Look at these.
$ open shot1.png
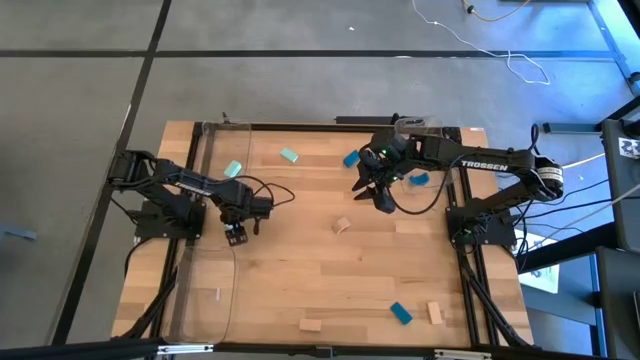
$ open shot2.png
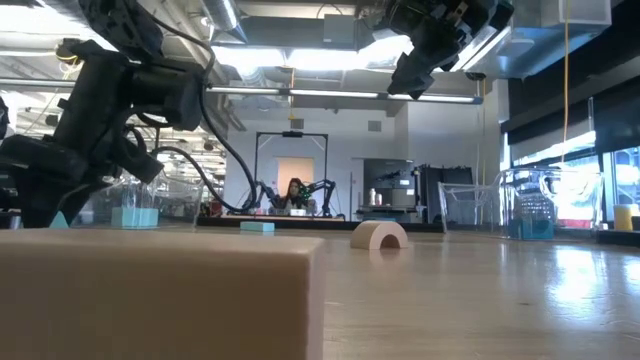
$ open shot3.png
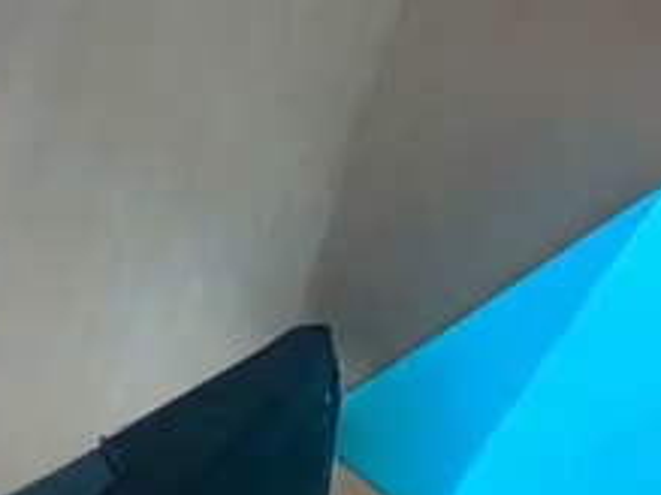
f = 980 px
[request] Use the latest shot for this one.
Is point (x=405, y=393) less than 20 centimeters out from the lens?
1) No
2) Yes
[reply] 2
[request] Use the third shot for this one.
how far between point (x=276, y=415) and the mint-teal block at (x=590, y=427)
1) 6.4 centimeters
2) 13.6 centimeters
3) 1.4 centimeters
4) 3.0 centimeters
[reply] 4
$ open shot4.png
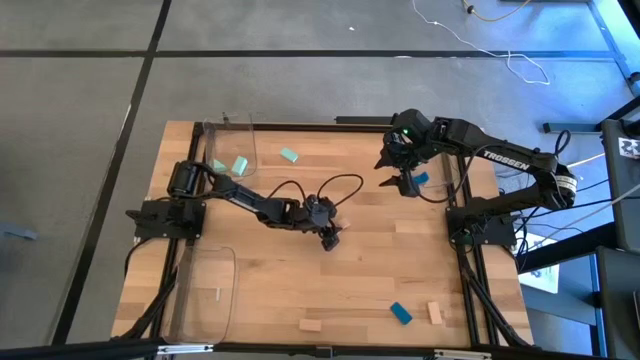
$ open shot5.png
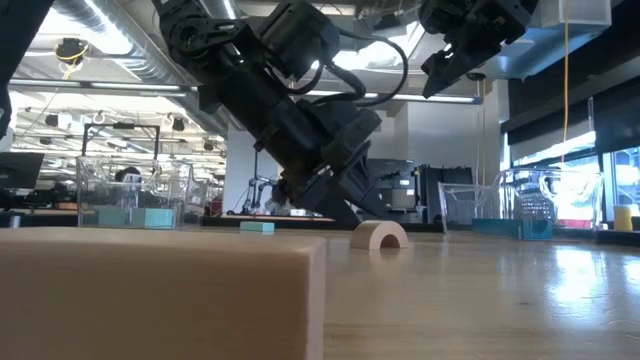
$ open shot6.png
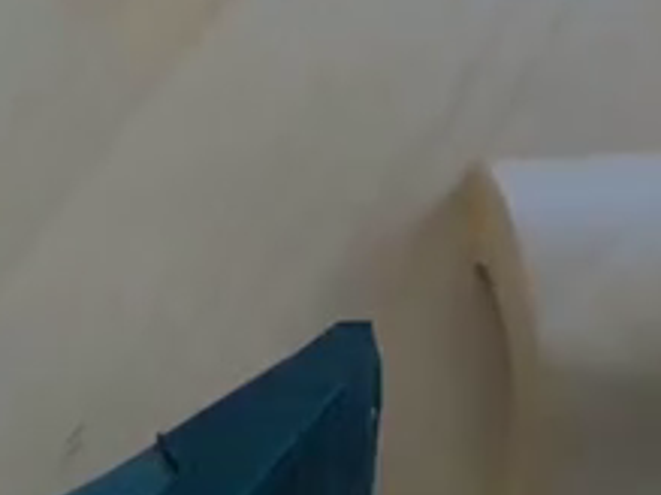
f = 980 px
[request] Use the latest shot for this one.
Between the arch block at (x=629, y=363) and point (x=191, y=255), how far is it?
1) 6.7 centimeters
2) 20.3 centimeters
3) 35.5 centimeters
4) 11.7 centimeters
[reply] 1
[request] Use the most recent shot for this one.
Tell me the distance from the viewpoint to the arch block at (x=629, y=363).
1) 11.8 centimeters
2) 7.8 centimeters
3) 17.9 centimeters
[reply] 1
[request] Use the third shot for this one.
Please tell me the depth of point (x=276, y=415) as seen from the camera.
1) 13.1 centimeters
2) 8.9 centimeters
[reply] 2
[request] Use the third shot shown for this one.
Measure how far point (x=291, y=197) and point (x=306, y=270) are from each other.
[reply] 0.9 centimeters.
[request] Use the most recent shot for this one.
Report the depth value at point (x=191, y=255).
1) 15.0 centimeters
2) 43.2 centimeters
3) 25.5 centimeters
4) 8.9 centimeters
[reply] 1
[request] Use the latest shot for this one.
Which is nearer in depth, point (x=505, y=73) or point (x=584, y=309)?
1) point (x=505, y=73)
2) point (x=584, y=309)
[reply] 2
